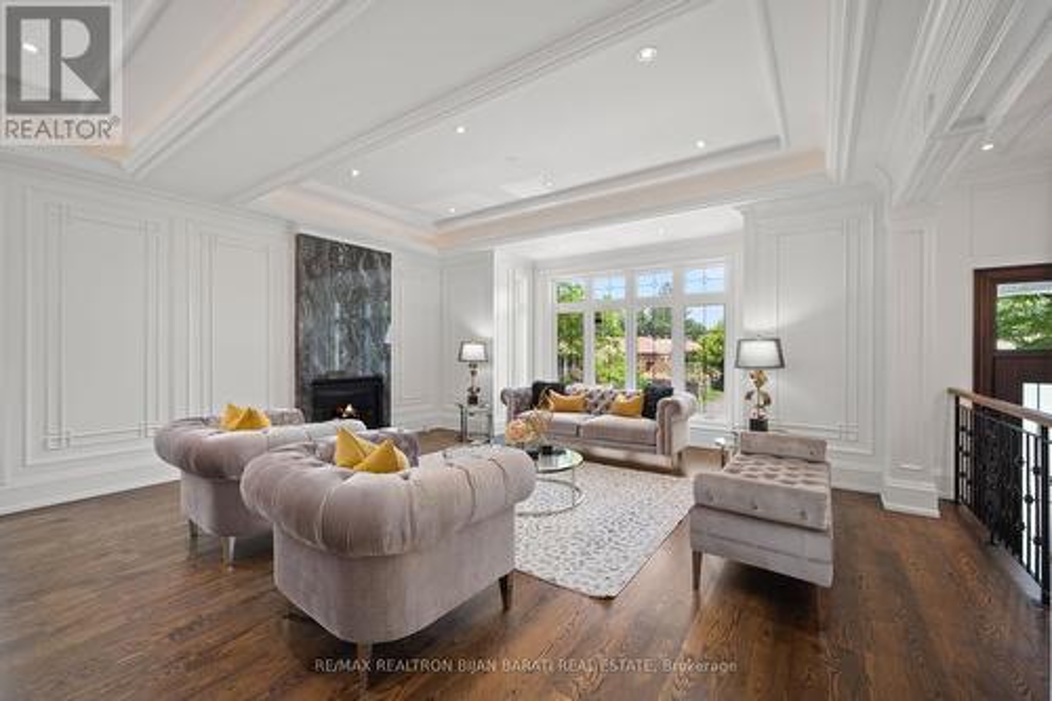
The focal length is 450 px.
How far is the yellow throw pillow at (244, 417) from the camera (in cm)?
293.9
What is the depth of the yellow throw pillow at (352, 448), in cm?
210.0
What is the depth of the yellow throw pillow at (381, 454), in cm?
195.5
